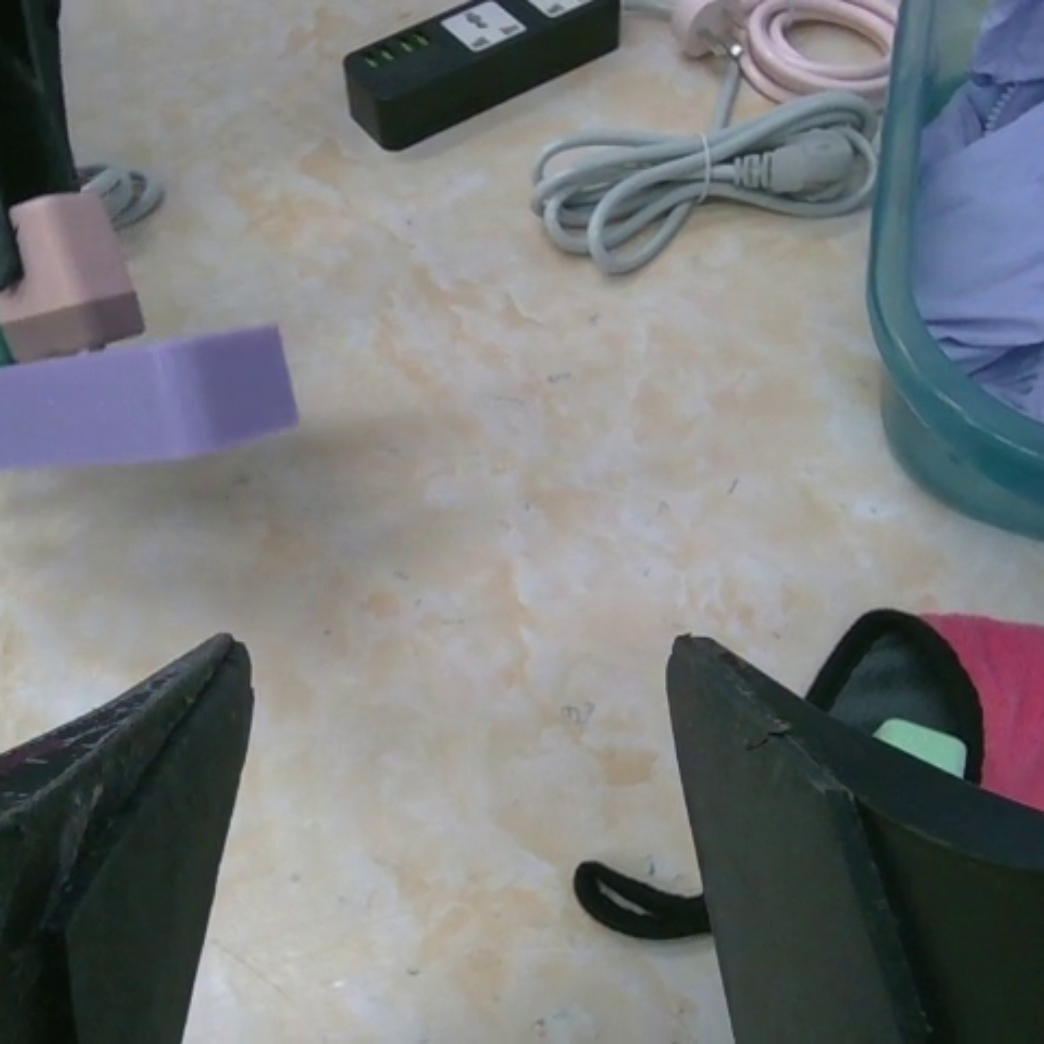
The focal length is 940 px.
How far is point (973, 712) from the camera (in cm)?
30.2
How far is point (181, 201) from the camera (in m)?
0.49
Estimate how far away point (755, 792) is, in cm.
10.6
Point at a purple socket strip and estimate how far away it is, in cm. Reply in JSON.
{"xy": [159, 401], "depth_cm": 24.3}
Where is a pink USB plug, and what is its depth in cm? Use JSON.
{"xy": [70, 309], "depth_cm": 28.3}
